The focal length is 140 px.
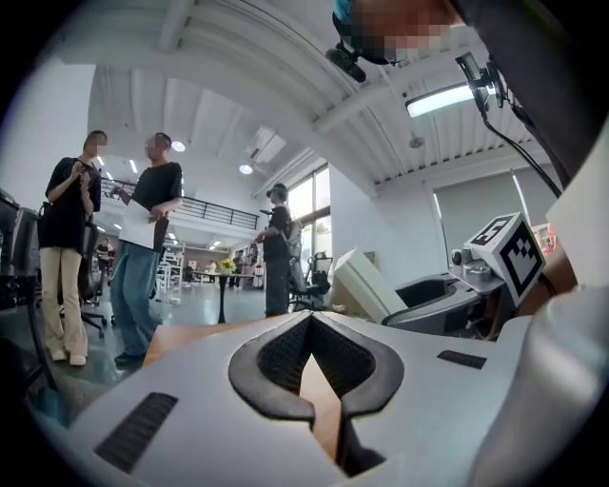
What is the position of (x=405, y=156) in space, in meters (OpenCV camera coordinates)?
(1.699, -1.499, 1.985)

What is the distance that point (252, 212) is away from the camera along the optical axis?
21.402 ft

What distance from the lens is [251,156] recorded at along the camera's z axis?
14.334 feet

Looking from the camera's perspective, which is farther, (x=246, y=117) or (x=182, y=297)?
(x=246, y=117)

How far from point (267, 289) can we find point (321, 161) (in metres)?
4.54

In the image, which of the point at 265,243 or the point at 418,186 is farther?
the point at 418,186

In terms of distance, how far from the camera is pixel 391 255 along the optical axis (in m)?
2.61

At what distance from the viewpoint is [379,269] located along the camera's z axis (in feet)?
8.98

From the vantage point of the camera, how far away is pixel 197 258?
601.1cm

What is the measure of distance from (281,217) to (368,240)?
222.3cm

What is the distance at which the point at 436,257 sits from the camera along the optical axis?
6.668 feet

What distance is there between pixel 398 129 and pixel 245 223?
633.4 cm

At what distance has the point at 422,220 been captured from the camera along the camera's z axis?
2.28 metres

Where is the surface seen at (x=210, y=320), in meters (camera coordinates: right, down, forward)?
(-1.588, 1.271, 1.936)

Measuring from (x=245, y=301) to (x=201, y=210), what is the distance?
430.5 centimetres

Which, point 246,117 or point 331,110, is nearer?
point 331,110

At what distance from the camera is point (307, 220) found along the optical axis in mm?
4663
